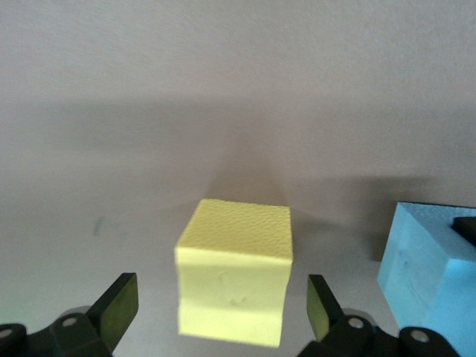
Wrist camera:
Pushed sideways the long way to the frame's border, which border does the blue block at pixel (431, 275) hit, left or right? left
If a tool sweeps the yellow block at pixel (234, 271) leftward in the camera image, does the yellow block at pixel (234, 271) get closer to the blue block at pixel (431, 275)? no
